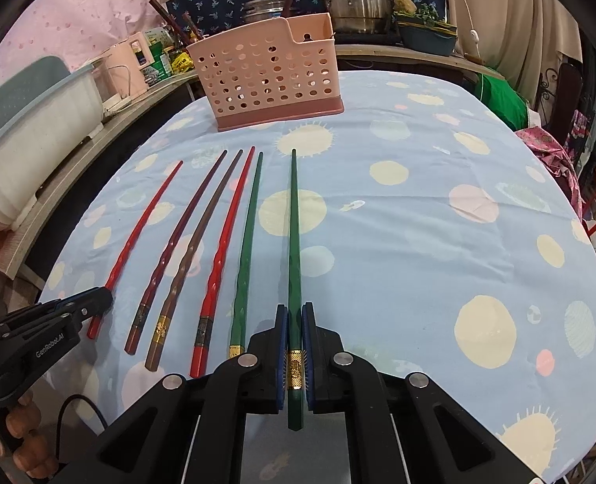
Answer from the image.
1. Say which is nearer to the lens: the green chopstick at (294, 240) or the point at (366, 323). Reply in plain English.
The point at (366, 323) is in front.
2. Say which is nearer to the lens: the point at (423, 326) or the point at (304, 59). Reply in plain English.
The point at (423, 326) is in front.
3. Say which is nearer to the lens: the point at (234, 305) or the point at (388, 185). Reply in plain English.
The point at (234, 305) is in front.
4. What is the direct line distance between the point at (357, 132) and the green chopstick at (294, 240), in cm? Reply in plain English.
Somewhere around 16.1 cm.
5. how far the point at (366, 323) from the point at (234, 305)
Use cm. Reply in plain English.
Approximately 7.9 cm.
6. The point at (304, 59) is how far from the point at (332, 119), in cm? Reply in plain English.
Roughly 8.5 cm in a straight line.
